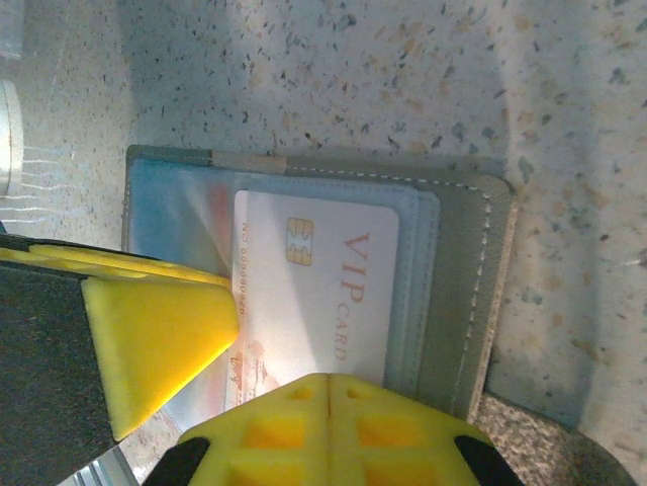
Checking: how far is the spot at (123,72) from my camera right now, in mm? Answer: Estimated at 190 mm.
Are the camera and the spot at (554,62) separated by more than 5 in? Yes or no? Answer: no
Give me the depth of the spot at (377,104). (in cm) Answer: The spot at (377,104) sits about 9.1 cm away.
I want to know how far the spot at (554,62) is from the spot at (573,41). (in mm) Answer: They're about 4 mm apart.
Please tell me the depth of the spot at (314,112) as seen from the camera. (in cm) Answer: 10.4 cm from the camera.
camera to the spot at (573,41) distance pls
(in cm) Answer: Approximately 6.4 cm.
